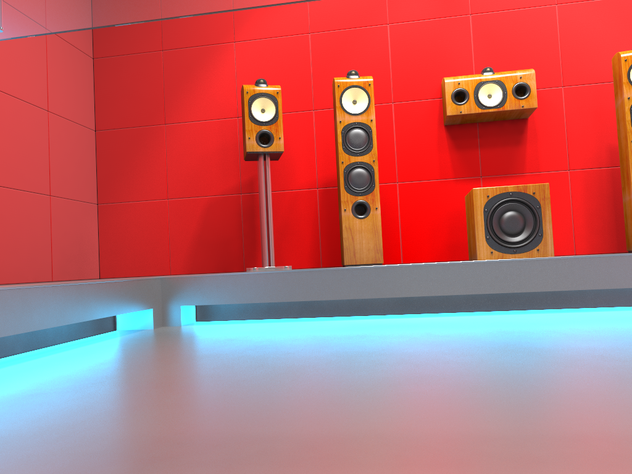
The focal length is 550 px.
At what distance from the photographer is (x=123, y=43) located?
370cm

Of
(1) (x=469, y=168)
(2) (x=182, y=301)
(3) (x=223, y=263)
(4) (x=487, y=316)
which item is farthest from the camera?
(3) (x=223, y=263)

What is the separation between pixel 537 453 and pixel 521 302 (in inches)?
80.8

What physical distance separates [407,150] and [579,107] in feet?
3.37

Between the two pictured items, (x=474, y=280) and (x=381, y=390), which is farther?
(x=474, y=280)

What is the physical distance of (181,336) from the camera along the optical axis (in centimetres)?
228

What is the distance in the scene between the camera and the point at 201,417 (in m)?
1.01

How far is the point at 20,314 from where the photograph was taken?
1.73 meters

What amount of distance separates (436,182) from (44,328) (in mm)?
2313

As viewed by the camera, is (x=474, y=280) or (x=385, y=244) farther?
(x=385, y=244)

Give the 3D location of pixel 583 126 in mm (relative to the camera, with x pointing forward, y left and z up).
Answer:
(3215, -1571, 651)

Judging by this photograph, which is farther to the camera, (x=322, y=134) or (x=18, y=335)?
(x=322, y=134)

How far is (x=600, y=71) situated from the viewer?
127 inches

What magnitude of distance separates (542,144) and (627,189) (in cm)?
62

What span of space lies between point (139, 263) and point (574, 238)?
107 inches

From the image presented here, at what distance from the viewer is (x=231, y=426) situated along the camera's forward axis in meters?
0.94

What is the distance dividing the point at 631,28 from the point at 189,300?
2.95 m

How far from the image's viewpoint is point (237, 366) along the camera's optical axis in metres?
1.52

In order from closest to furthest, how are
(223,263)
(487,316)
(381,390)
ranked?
(381,390) < (487,316) < (223,263)

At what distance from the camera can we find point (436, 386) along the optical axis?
1162 millimetres

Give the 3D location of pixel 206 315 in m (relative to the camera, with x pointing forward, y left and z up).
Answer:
(2.91, 0.58, -0.42)

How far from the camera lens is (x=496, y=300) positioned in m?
2.68

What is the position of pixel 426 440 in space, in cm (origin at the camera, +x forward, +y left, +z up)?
(81, -16, -30)
